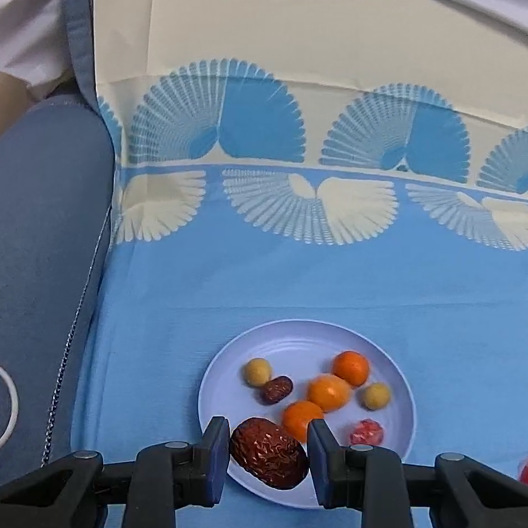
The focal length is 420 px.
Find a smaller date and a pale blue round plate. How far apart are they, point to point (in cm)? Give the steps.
Smaller date: at (277, 390), depth: about 37.8 cm
Pale blue round plate: at (387, 370), depth: about 40.2 cm
Offset across the image: about 11.1 cm
Depth offset = 40.2 - 37.8 = 2.4 cm
Straight-line distance = sqrt(offset across the image^2 + depth offset^2) = sqrt(11.1^2 + 2.4^2) = 11.4 cm
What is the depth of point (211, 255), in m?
0.526
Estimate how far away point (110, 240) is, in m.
0.523
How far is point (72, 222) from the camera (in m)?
0.406
